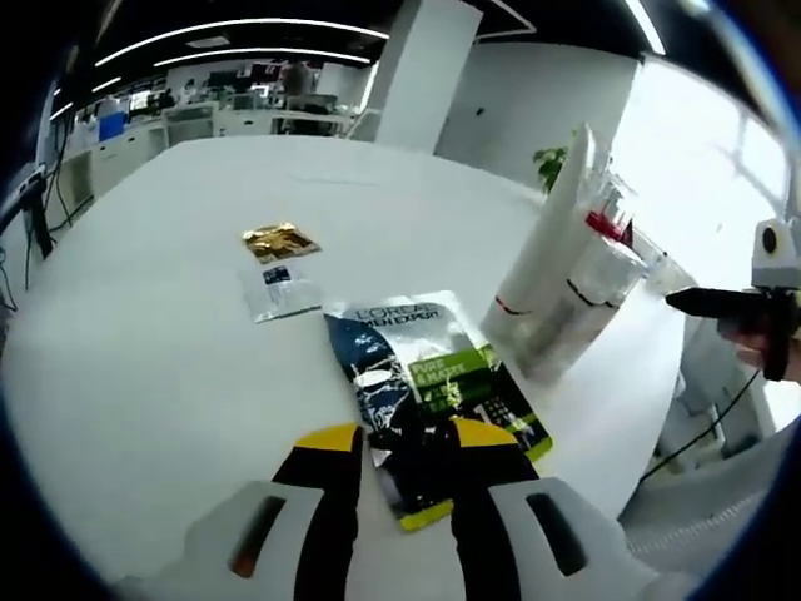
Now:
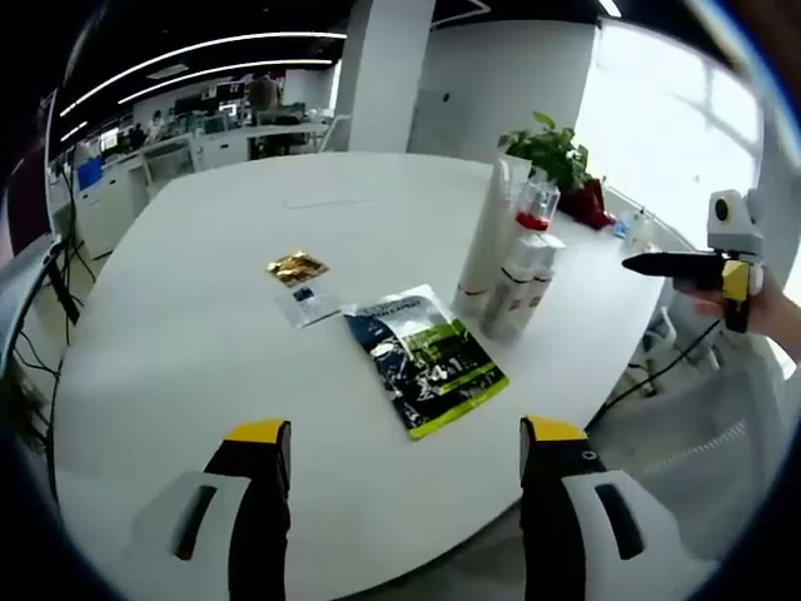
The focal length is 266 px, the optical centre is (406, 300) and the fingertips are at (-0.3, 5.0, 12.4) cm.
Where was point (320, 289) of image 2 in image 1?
[301, 273]
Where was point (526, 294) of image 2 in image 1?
[589, 323]
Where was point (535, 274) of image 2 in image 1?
[606, 297]
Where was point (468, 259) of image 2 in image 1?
[519, 263]
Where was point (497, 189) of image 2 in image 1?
[574, 177]
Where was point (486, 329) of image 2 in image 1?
[524, 365]
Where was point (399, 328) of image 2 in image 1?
[404, 347]
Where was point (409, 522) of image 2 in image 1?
out of view
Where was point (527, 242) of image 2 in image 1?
[601, 252]
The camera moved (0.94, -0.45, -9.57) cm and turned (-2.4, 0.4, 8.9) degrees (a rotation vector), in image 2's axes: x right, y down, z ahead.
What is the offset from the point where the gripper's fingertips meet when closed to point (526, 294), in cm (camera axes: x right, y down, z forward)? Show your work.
In image 1: (589, 323)
Lens distortion: too large to triangulate
Depth ~ 25.7 cm
Right of the camera ~ 12.5 cm
Down from the camera ~ -0.6 cm
From the fingertips = (right, down, depth) - fingertips = (12.5, -0.6, 25.7) - (-0.3, 5.0, 12.4) = (12.8, -5.6, 13.3) cm
If I closed now, would that point be between the fingertips? no
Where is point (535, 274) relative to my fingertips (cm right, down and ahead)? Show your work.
In image 1: (606, 297)
Lens distortion: too large to triangulate
Depth ~ 24.6 cm
Right of the camera ~ 13.0 cm
Down from the camera ~ -2.6 cm
From the fingertips = (right, down, depth) - fingertips = (13.0, -2.6, 24.6) - (-0.3, 5.0, 12.4) = (13.3, -7.6, 12.2) cm
If I closed now, would that point be between the fingertips? no
